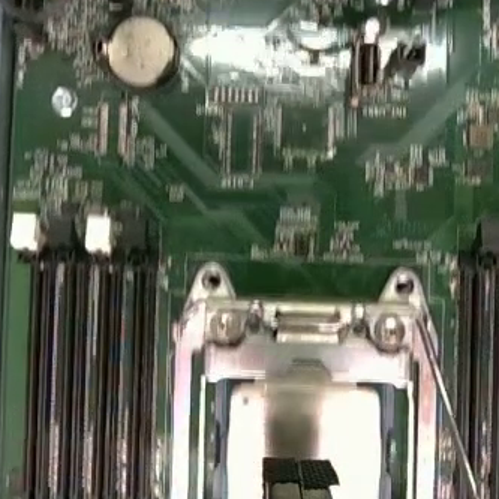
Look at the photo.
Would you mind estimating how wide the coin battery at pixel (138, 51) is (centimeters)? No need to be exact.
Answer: 2
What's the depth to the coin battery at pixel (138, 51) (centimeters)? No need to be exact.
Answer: 17
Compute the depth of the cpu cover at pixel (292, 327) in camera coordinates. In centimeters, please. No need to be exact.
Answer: 17
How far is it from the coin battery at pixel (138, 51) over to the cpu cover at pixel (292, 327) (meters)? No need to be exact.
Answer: 0.09
